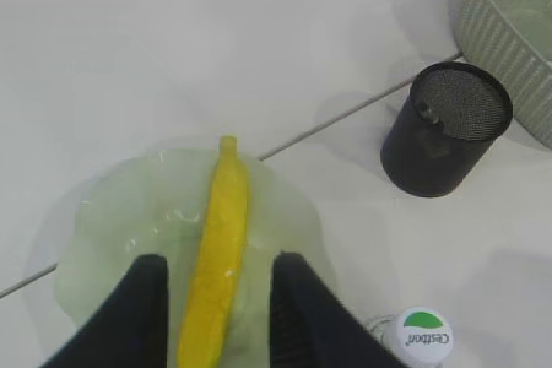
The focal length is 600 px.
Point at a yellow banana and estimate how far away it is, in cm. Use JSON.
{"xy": [216, 270], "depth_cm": 49.3}
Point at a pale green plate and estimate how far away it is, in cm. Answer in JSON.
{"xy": [146, 207], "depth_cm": 53.4}
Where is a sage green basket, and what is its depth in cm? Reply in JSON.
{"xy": [530, 9], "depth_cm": 69.1}
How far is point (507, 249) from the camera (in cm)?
54.7
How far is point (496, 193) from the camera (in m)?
0.576
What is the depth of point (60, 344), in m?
0.498
